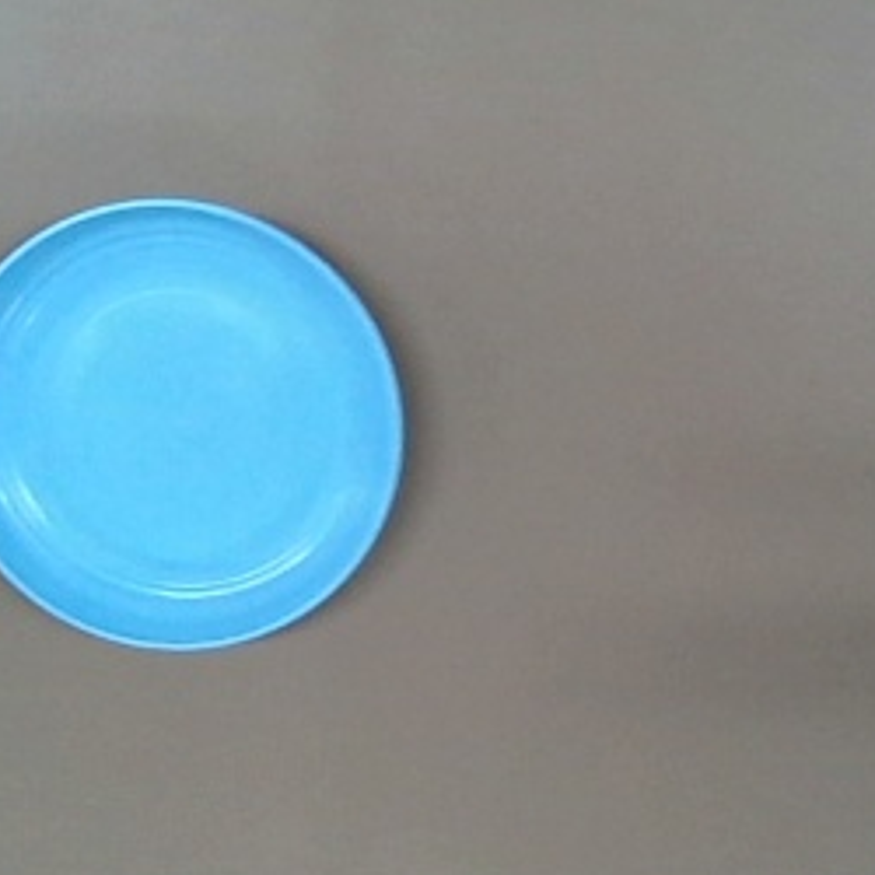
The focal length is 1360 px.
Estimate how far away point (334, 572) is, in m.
0.60
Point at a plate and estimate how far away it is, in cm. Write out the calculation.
Location: (173, 400)
Edge pixels: (171, 201), (171, 649)
Span in pixels = 649 − 201 = 448 px
Actual span ≈ 19.8 cm
Distance from the camera = focal length × actual span / span in pixels = 1360 × 19.8 / 448 = 60.1 cm
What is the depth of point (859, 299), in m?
0.60
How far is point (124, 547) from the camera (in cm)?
60.7
